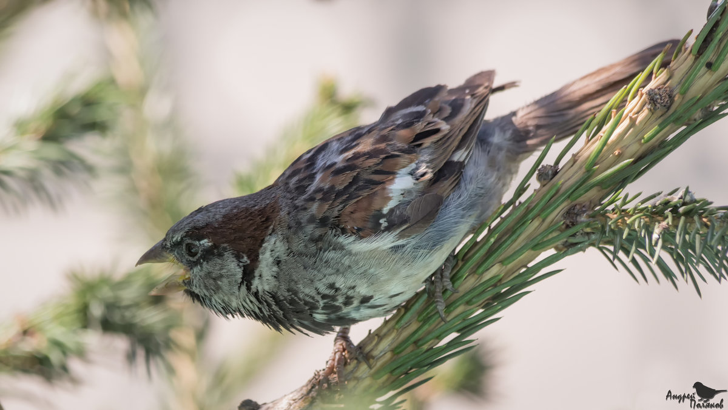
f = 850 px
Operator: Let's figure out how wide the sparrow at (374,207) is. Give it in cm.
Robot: 5.1 centimeters
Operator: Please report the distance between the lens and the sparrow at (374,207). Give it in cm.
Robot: 20.8 centimeters
